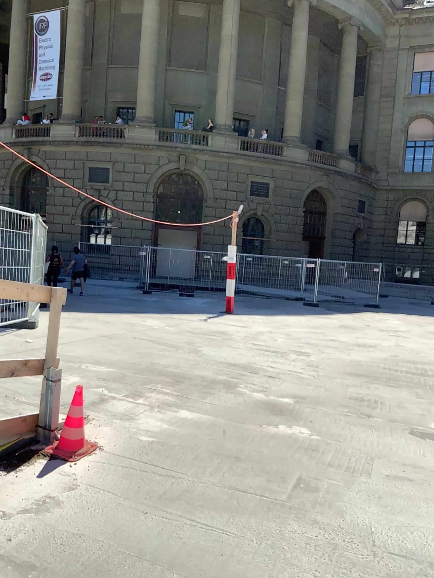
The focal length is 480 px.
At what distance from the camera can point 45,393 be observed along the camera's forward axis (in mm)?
3553

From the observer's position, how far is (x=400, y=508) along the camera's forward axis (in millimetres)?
2918

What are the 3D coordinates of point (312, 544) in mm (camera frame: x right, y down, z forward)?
(491, 1344, 2531)

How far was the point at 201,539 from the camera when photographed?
2.52 m

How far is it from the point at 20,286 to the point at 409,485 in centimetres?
295

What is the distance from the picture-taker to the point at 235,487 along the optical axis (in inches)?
120

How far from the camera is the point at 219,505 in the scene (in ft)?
9.30

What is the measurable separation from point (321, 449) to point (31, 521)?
2059mm

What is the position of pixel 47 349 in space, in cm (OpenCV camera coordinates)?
(-125, 46, 355)

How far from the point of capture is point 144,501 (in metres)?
2.85

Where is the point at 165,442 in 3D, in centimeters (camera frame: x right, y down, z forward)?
(-40, 117, 365)

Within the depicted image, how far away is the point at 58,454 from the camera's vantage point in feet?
10.9

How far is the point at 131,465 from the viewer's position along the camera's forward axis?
10.8 feet

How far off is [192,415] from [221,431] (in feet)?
1.23

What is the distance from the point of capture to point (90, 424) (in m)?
3.88
